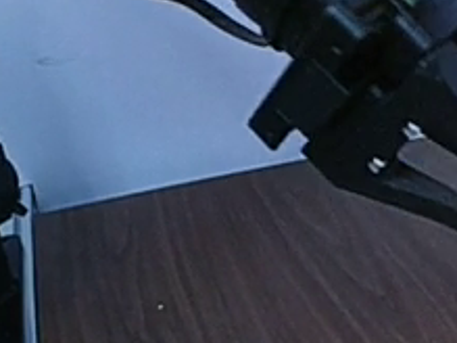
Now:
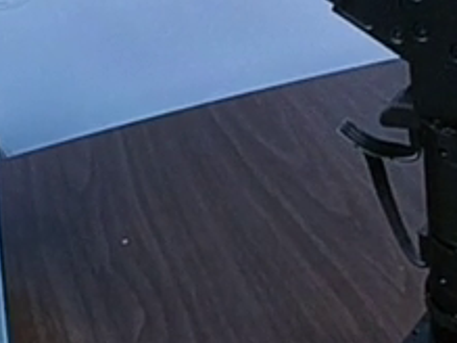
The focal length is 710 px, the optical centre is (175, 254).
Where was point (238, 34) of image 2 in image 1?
hidden
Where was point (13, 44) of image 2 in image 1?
[58, 100]
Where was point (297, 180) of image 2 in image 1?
[333, 256]
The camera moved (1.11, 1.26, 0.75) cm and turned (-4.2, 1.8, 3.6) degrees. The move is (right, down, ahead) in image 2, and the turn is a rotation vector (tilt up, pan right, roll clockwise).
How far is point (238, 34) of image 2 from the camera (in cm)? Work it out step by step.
Match in image 1: hidden, so can't triangulate
Estimated depth ~ 76.0 cm
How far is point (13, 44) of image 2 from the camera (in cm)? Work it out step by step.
Match in image 1: (58, 100)
Lens distortion: too large to triangulate
Estimated depth ~ 70.6 cm
